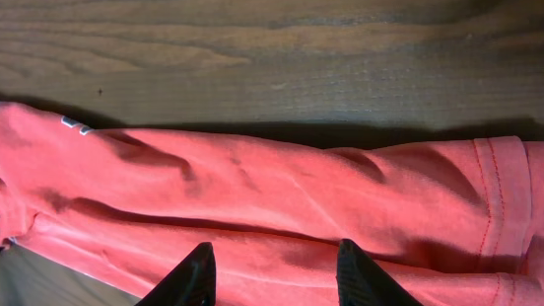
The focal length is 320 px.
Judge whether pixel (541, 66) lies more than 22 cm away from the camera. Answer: No
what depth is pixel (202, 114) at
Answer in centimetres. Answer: Close to 24.6 cm.
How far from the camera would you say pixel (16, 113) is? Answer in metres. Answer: 0.325 m or so.
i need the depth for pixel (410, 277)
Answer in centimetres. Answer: Close to 17.2 cm.
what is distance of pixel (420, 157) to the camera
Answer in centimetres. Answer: It's 16.9 cm away.
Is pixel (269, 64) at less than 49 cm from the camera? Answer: Yes
